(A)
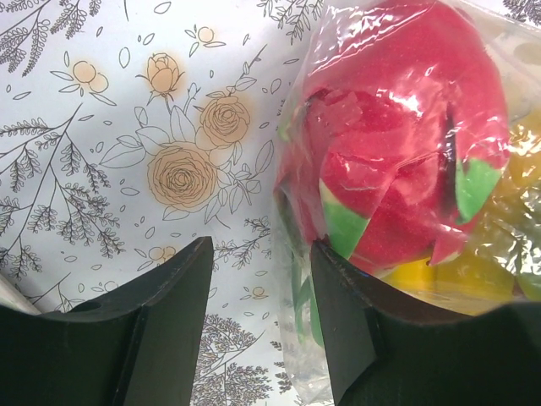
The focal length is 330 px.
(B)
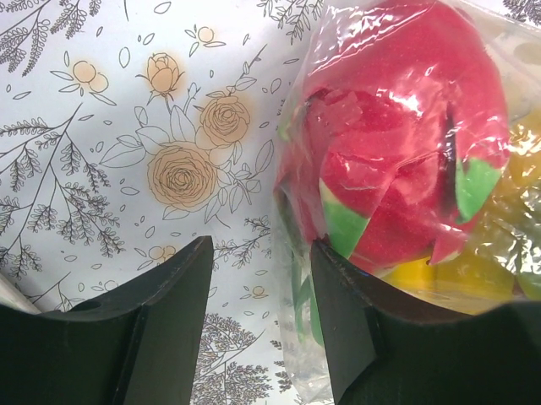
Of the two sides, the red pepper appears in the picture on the right.
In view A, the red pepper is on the right.
